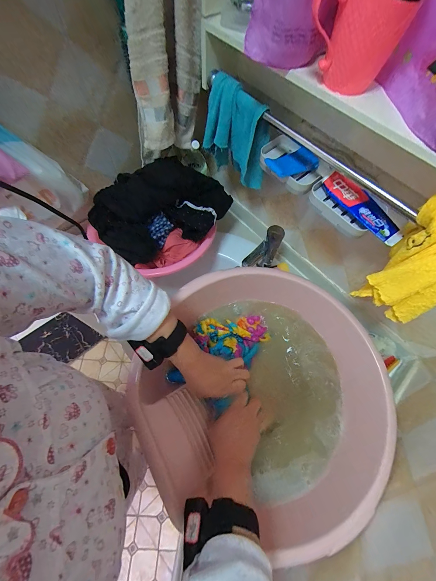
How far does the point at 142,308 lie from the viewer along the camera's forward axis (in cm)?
32.8

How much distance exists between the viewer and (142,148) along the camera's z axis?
0.556 meters

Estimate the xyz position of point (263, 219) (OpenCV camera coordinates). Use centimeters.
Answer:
(14.3, -22.5, 76.2)

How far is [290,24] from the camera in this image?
0.985ft

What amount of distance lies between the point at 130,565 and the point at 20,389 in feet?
4.288

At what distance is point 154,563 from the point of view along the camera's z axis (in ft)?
3.192

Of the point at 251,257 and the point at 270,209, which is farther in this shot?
the point at 270,209

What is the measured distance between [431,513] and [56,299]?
1.752 ft

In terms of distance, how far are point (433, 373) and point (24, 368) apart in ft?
2.390

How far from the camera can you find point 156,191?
0.586m

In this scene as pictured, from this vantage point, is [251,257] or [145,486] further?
[145,486]

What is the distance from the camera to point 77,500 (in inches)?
7.84

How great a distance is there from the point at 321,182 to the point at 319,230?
0.180 meters

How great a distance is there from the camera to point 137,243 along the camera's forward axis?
1.948 ft

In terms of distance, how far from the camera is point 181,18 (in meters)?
0.393

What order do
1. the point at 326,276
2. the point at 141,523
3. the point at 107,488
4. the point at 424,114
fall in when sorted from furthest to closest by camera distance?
the point at 141,523
the point at 326,276
the point at 424,114
the point at 107,488

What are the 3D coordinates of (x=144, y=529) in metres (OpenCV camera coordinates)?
(-0.317, 1.032, 1.037)

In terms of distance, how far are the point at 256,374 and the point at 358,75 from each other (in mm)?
514

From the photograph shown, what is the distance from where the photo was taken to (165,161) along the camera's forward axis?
1.935ft

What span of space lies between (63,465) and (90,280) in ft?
0.584

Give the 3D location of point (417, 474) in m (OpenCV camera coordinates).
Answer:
(0.311, 0.287, 0.375)

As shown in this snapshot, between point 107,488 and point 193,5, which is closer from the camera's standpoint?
point 107,488

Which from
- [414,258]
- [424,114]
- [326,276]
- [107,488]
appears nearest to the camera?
[107,488]
